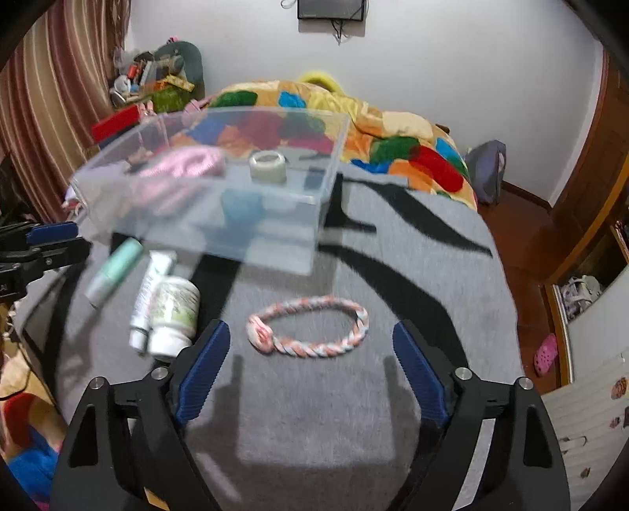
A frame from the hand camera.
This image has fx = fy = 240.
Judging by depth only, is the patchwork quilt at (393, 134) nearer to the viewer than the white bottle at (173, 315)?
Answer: no
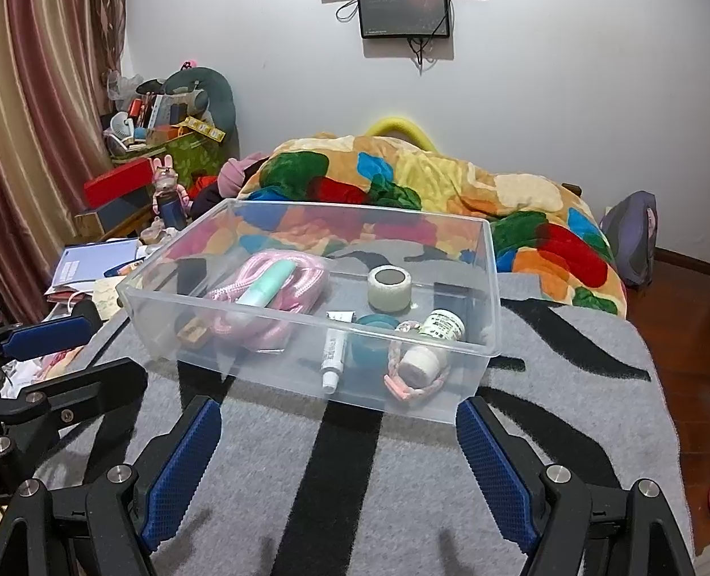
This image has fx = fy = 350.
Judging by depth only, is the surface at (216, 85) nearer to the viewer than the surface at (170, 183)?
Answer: no
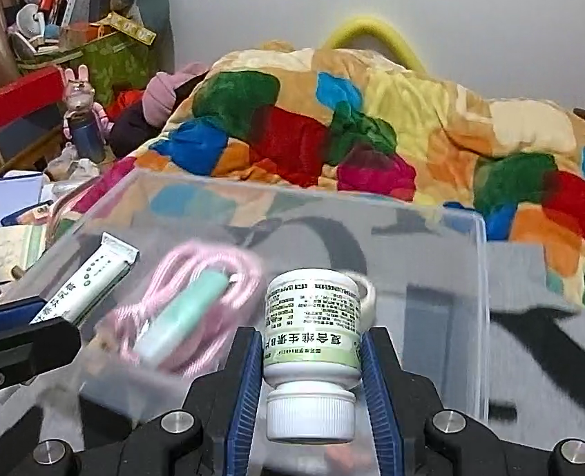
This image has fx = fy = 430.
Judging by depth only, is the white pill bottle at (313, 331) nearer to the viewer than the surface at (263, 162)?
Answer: yes
